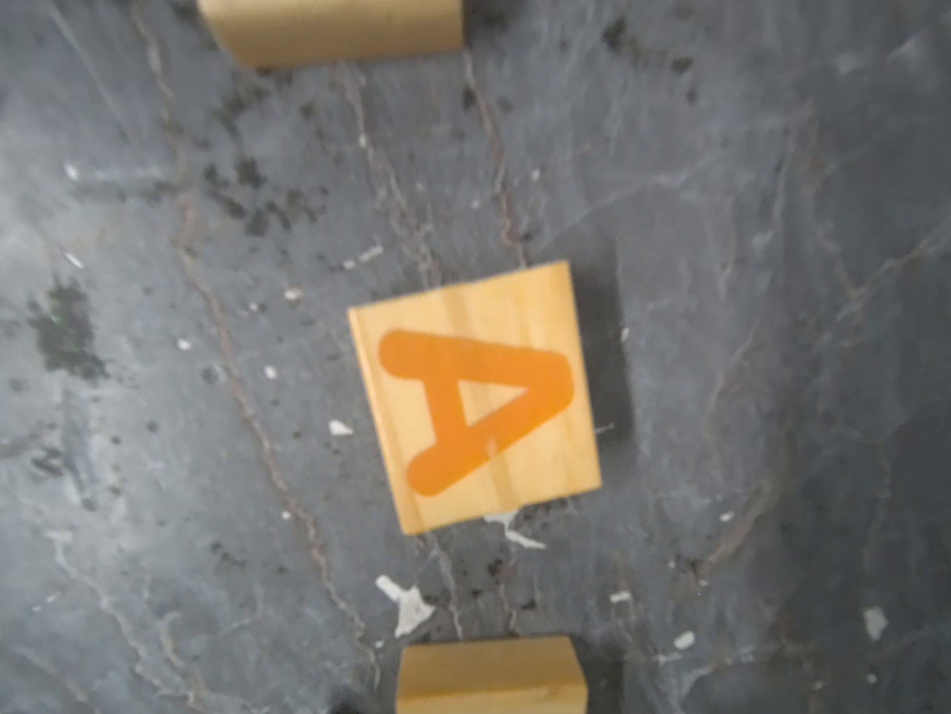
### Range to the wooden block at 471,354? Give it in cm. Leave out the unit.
7.2

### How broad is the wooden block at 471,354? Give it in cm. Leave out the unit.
2.9

